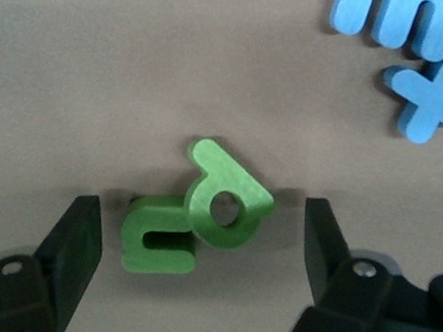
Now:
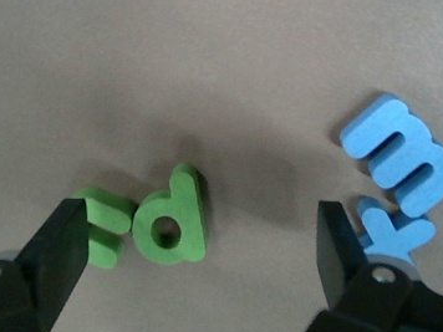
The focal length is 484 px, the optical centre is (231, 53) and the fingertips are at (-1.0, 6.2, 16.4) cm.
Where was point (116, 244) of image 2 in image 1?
[189, 244]
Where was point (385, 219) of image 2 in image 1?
[415, 77]
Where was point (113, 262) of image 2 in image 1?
[192, 264]
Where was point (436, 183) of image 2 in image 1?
out of view
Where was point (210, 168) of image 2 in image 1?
[225, 125]
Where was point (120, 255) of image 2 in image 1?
[196, 254]
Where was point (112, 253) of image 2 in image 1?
[188, 254]
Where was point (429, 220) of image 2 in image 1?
out of view
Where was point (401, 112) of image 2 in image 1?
out of view
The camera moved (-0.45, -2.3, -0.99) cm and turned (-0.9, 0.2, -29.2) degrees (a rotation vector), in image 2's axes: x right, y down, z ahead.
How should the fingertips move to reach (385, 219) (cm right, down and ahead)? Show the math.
Match in image 1: (415, 77)
Lens distortion: small
With the camera's turn undone = (415, 77) rotated by (0.9, -0.2, 29.2) degrees = (380, 156)
Shift in y = 156 - 219 = -63 px
Pixels from centre = 156 - 53 = 103 px
Depth = (focal length * move down - pixels from centre * move ahead) / shift = (484 * (-2.3) - 103 * (-0.99)) / (-63) = (-1113.2 - (-101.97)) / (-63) = -1011.23 / (-63) = 16.1 cm
Right of the camera = (x - centre x) * depth / focal length = (385 - 231) * 16.1 / 484 = 5.1 cm
Down from the camera = (y - centre y) * depth / focal length = (219 - 53) * 16.1 / 484 = 5.5 cm
From the fingertips = (right, down, depth) - fingertips = (5.1, 5.5, 16.1) - (-1.0, 6.2, 16.4) = (6.1, -0.7, -0.3) cm
Between the fingers? no
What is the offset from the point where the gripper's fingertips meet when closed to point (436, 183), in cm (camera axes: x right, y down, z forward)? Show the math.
Match in image 1: out of view, so can't triangulate
Depth by eye ≈ 15.3 cm
Right of the camera = (x - centre x) * depth / focal length = (436 - 231) * 15.3 / 484 = 6.5 cm
Down from the camera = (y - centre y) * depth / focal length = (183 - 53) * 15.3 / 484 = 4.1 cm
From the fingertips = (right, down, depth) - fingertips = (6.5, 4.1, 15.3) - (-1.0, 6.2, 16.4) = (7.5, -2.1, -1.1) cm
Between the fingers? no
